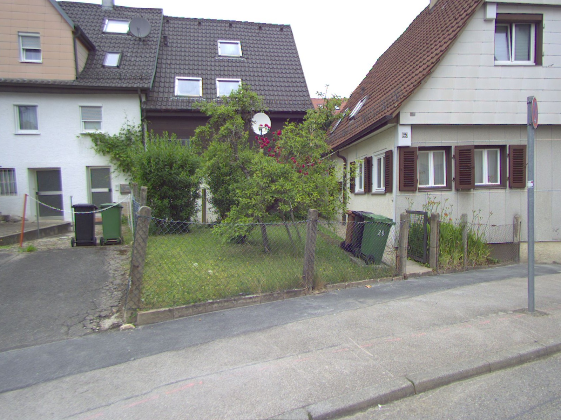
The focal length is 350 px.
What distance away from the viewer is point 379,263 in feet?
21.4

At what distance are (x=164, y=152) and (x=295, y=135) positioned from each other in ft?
12.8

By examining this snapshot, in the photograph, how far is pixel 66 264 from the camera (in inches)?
215

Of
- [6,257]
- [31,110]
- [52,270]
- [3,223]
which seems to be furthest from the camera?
[31,110]

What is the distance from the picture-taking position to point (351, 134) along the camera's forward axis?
10.7 m

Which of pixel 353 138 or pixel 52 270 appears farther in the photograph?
pixel 353 138

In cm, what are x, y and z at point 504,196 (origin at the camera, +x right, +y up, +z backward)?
(576, 33, -887)

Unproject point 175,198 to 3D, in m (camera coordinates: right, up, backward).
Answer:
(-2.78, 0.28, -9.11)

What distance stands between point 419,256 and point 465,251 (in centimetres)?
133

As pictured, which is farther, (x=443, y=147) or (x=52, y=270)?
(x=443, y=147)

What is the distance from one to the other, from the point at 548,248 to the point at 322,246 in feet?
20.5

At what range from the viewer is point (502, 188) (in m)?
8.81

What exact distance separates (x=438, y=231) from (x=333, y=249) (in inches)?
89.1

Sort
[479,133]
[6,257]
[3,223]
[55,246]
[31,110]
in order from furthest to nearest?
[31,110]
[3,223]
[479,133]
[55,246]
[6,257]

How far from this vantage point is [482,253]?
8.27 meters

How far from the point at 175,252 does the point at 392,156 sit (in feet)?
18.4

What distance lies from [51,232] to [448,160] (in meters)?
11.0

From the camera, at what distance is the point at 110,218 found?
25.7ft

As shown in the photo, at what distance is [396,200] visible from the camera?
28.4 ft

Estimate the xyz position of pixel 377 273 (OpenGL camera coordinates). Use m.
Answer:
(1.74, -1.10, -6.23)

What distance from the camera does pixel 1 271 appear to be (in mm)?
4888

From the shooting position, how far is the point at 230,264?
577 cm
